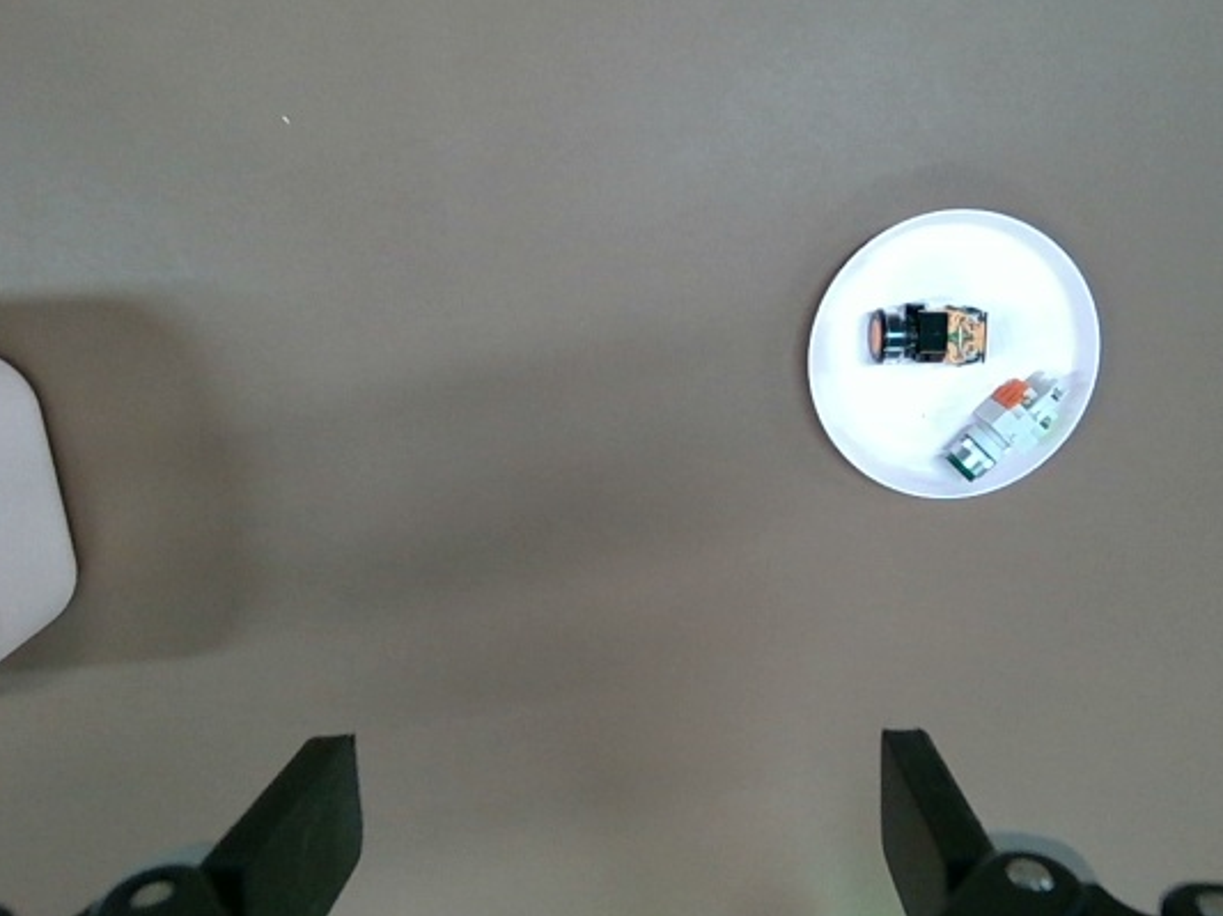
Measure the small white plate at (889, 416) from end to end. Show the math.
Actual size ≈ 18.5 cm
Opposite edges: (808, 353), (1097, 353)
Apparent size = 1097 − 808 = 289 px
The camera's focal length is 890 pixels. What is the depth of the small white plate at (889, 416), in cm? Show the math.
Distance from the camera = focal length × actual size ÷ apparent size = 890 × 18.5 ÷ 289 = 57.0 cm
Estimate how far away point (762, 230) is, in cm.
56.3
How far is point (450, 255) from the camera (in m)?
0.567
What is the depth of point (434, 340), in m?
0.579
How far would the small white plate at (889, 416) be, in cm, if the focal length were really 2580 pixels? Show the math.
Distance from the camera = focal length × actual size ÷ apparent size = 2580 × 18.5 ÷ 289 = 165.2 cm
